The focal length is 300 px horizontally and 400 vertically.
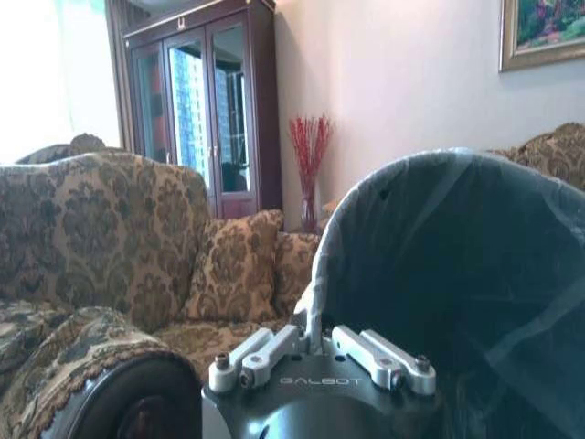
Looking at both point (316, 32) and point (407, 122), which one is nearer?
point (407, 122)

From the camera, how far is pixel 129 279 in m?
1.144

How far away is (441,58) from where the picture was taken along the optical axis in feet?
7.550

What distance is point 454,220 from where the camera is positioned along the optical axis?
23.9 cm

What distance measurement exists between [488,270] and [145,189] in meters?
1.329

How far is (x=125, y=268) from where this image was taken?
113.7cm

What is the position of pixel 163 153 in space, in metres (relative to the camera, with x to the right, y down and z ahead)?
(-1.366, -0.514, 3.043)

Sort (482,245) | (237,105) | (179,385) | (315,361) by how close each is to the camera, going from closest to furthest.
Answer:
(315,361)
(482,245)
(179,385)
(237,105)

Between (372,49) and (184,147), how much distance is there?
1888 mm

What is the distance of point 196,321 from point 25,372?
2.441 feet

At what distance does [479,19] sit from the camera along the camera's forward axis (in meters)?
2.180

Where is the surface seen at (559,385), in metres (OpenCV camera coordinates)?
(0.204, 0.096, 0.228)

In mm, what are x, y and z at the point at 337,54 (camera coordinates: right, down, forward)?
(368, -1099, 2629)

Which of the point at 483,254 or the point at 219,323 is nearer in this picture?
the point at 483,254

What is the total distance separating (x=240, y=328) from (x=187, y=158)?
2.096 m

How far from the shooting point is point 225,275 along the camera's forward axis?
129.2 cm

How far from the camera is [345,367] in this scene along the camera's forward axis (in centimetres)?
13.8

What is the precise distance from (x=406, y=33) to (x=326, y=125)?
83.5 cm

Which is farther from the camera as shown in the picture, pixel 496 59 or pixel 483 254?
pixel 496 59

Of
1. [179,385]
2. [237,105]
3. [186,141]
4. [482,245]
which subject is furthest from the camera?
[186,141]

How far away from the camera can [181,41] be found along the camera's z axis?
9.188 feet

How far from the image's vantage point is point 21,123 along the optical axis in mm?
2477

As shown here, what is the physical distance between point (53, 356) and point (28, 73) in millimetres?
2904
